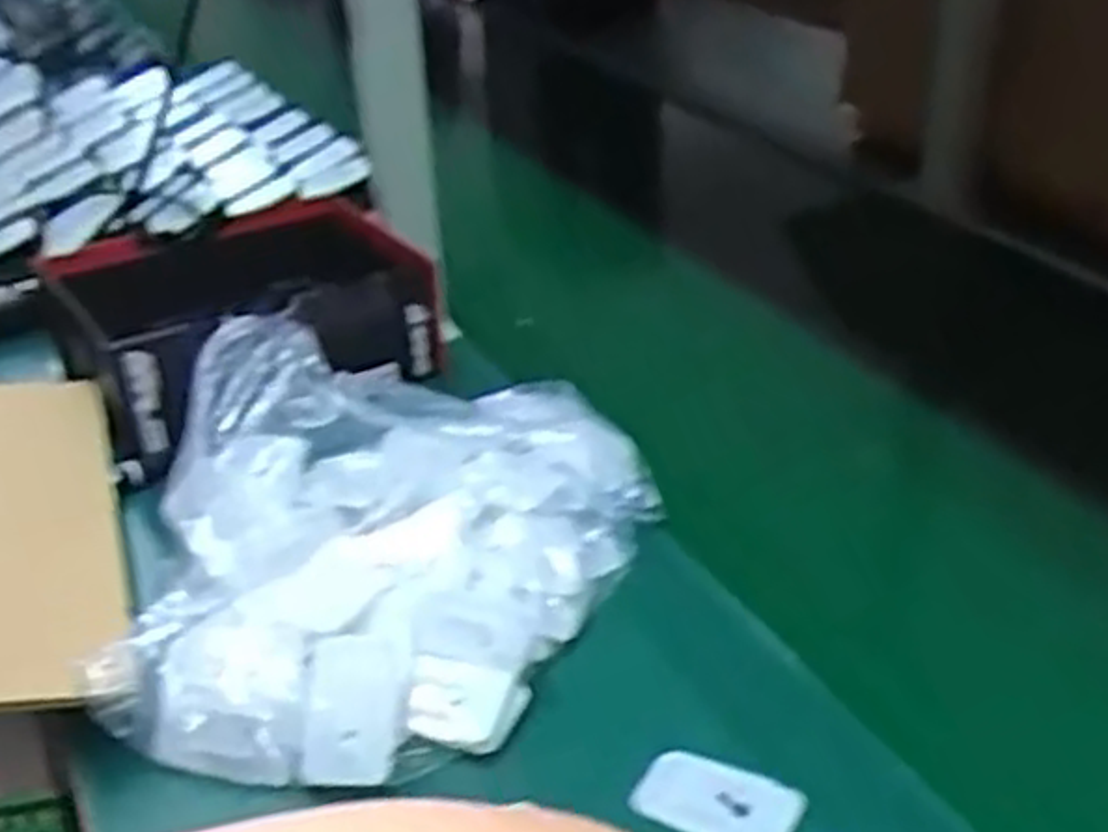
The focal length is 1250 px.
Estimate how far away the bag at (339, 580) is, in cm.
70.1
